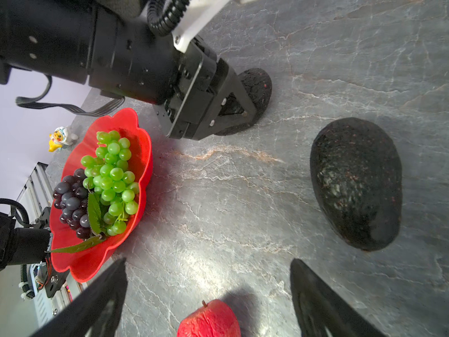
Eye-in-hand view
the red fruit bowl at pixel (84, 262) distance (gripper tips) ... 10.6 in
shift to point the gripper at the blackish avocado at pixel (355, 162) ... 4.1 in right / 1.1 in up
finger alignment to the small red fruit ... 0.2 in right / 3.6 in down
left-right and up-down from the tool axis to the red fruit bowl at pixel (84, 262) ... 7.0 in left / 6.3 in down
